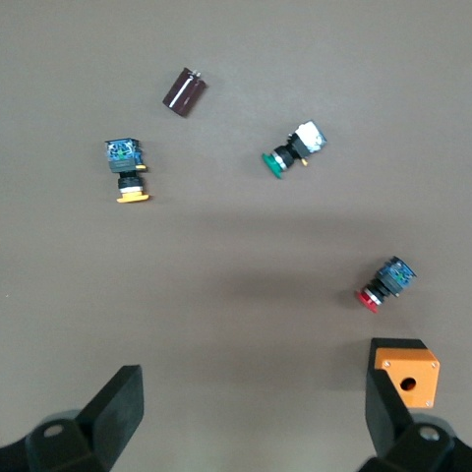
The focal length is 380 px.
Question: So how long's the brown capacitor at (187, 88)?
A) 8.1 cm
B) 5.3 cm
C) 12.4 cm
Answer: B

Question: how wide the brown capacitor at (187, 88) is?
A) 5.5 cm
B) 3.1 cm
Answer: B

Question: What's the range from the camera to the brown capacitor at (187, 88)?
A) 45.7 cm
B) 28.5 cm
C) 17.7 cm
Answer: A

